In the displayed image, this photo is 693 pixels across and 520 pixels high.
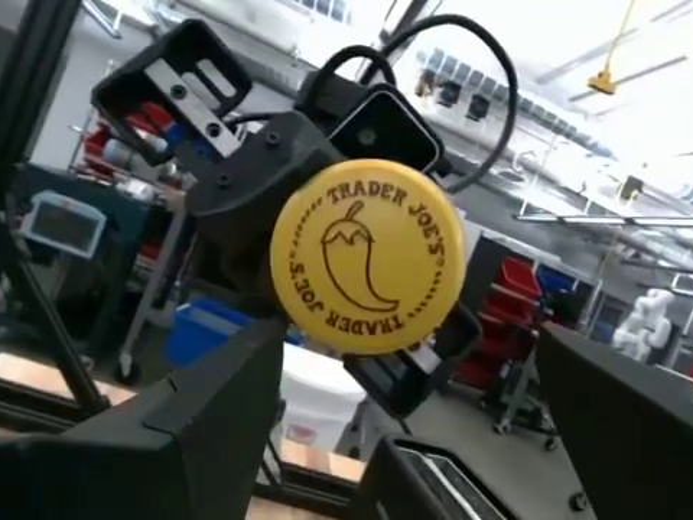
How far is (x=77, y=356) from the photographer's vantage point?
57.9 cm

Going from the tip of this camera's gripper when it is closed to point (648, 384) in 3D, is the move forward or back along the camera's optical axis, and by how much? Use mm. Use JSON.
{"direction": "back", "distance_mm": 36}

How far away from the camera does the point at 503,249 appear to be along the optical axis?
4325 mm

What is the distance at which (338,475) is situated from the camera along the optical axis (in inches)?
27.66

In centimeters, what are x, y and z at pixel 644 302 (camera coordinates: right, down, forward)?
(195.6, 28.0, 294.3)

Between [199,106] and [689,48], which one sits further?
[689,48]

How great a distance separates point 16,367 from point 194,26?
0.694 meters

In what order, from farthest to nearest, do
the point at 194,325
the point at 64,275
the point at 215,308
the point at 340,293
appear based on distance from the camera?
the point at 64,275, the point at 215,308, the point at 194,325, the point at 340,293

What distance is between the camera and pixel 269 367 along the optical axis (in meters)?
0.094

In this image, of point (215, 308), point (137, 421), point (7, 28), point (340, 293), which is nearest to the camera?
point (137, 421)

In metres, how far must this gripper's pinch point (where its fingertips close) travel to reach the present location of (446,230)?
0.028

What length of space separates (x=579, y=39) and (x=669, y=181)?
1.870 m

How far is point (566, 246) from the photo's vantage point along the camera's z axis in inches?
184.11

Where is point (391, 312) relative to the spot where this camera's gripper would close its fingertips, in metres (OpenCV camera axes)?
(-0.005, -0.006, 0.006)

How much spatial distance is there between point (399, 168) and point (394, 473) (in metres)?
0.465

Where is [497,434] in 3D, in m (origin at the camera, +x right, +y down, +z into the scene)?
(1.251, 1.440, 3.780)

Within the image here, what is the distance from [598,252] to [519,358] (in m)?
1.449

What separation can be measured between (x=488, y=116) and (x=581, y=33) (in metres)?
1.284

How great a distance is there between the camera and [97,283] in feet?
8.142

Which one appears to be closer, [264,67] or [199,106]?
[199,106]

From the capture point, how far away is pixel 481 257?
4.332m

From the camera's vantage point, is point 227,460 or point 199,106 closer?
point 227,460

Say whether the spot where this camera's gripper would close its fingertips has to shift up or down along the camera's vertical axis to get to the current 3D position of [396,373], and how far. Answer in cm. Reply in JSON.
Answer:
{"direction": "down", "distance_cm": 3.0}

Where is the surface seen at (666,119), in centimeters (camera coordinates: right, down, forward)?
(259.3, -114.1, 363.1)

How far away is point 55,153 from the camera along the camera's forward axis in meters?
3.885

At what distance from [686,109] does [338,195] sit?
4.392m

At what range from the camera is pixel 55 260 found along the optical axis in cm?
249.2
